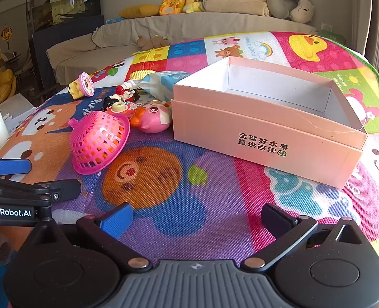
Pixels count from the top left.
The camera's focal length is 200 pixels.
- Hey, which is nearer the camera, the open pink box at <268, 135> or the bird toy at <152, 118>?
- the open pink box
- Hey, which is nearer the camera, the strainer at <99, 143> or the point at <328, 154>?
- the point at <328, 154>
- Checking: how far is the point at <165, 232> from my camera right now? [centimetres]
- roughly 14.0 centimetres
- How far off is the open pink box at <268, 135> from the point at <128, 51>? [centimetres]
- roughly 148.8 centimetres
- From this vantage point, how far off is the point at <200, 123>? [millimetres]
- roughly 203 millimetres
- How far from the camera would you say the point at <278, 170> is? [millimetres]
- roughly 188 millimetres
